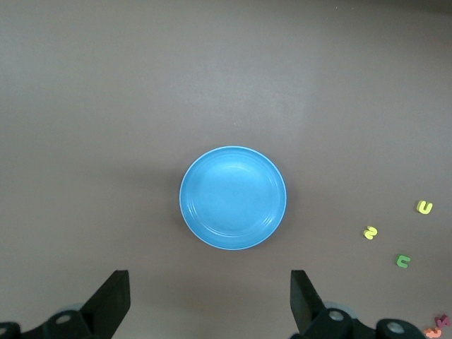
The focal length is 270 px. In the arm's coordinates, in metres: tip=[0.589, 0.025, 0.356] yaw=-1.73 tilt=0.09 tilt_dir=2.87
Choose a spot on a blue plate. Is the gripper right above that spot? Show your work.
Blue plate: pixel (233, 198)
Spot straight below the gripper: (224, 171)
Error right in the picture: about 0.015 m
Error up in the picture: about -0.051 m
Picture right, in the arm's axes = (cos(yaw), sin(yaw)) = (cos(-1.73), sin(-1.73)) = (-0.159, -0.987)
Picture up, in the arm's axes = (-sin(yaw), cos(yaw)) = (0.987, -0.159)
Move = error right * picture right + error up * picture up = 0.015 * (-0.159, -0.987) + (-0.051) * (0.987, -0.159) = (-0.053, -0.007) m
Goal = tip + move = (0.589, 0.025) + (-0.053, -0.007) = (0.536, 0.018) m
Length of the move = sqrt((-0.053)^2 + (-0.007)^2) = 0.053 m
Lined up (within 0.02 m)? 0.053 >= 0.02, so no
